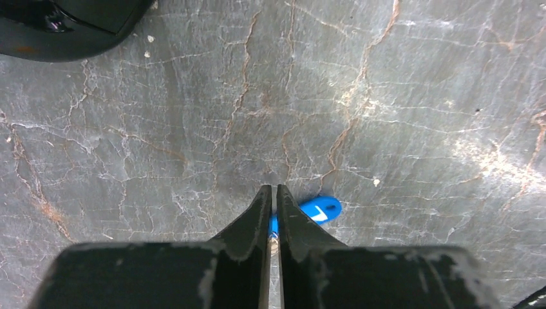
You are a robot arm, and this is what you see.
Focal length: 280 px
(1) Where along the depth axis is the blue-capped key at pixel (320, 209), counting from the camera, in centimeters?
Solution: 15.8 cm
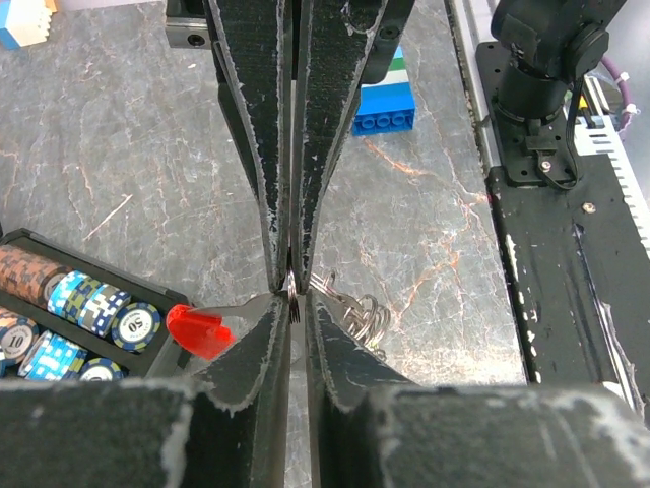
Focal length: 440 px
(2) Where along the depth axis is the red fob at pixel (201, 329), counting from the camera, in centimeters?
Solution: 17.4 cm
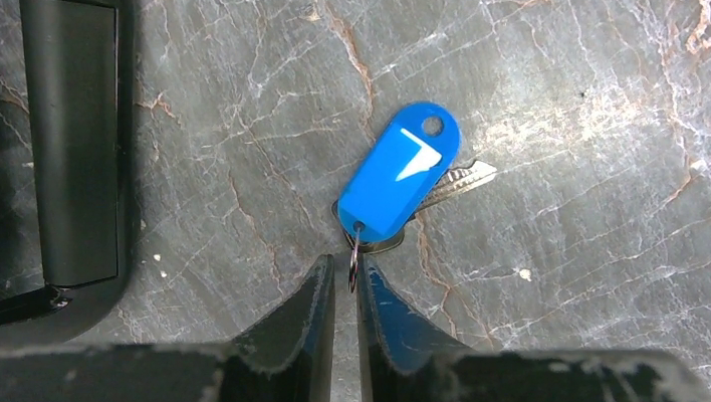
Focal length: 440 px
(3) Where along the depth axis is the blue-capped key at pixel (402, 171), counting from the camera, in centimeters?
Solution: 13.0 cm
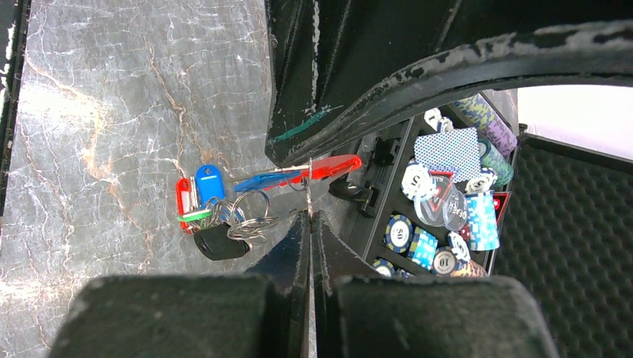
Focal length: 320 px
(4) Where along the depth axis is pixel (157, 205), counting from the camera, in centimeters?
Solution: 27.5 cm
